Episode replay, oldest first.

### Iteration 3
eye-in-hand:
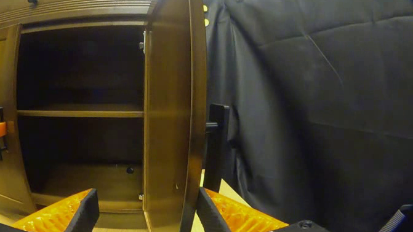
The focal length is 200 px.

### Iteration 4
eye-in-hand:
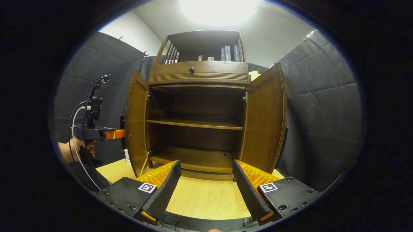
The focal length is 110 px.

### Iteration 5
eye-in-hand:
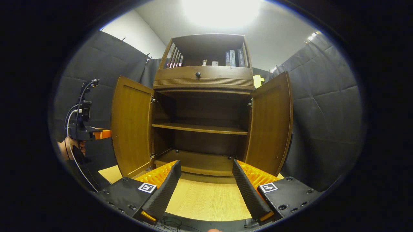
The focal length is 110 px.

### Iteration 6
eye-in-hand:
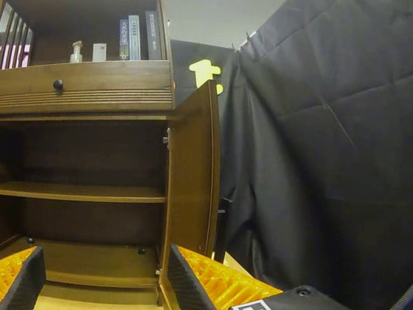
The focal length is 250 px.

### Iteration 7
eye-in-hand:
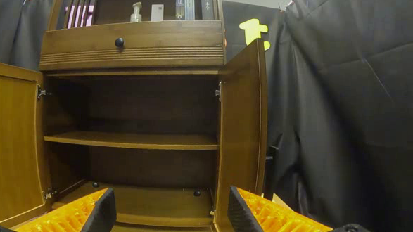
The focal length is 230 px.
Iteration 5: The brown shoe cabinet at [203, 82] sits 46.5 centimeters from the camera.
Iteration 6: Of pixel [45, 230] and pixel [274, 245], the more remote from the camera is pixel [274, 245].
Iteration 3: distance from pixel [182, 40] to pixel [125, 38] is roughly 39.2 centimeters
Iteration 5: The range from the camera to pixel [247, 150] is 47.1 centimeters.
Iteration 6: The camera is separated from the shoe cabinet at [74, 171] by 94.1 centimeters.
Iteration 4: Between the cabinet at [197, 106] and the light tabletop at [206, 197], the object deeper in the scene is the cabinet.
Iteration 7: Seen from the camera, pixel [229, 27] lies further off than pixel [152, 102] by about 37.2 centimeters.
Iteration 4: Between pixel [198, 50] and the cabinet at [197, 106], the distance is 59.9 centimeters.
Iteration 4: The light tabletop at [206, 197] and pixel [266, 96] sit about 52.6 centimeters from each other.
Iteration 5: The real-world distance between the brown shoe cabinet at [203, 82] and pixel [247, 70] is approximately 24.6 centimeters.
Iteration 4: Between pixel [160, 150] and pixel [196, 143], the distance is 31.6 centimeters.
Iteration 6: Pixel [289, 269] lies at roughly 96.8 centimeters from the camera.
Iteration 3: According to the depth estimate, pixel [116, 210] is 40.8 centimeters from the camera.
